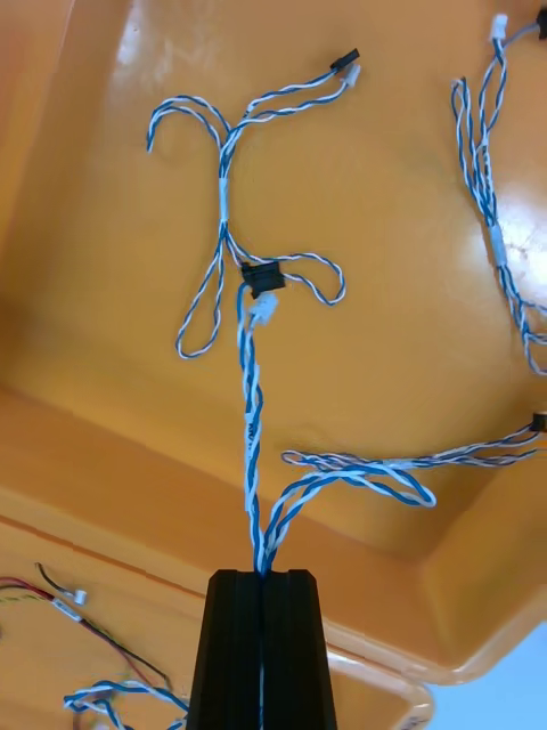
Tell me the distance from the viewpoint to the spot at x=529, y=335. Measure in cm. About 22.8 centimeters
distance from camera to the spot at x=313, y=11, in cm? About 18.2 centimeters
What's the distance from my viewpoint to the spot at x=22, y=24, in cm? About 17.6 centimeters
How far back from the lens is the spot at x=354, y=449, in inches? About 10.2 inches
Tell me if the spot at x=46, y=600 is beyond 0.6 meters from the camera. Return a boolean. False
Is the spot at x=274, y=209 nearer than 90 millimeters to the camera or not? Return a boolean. False
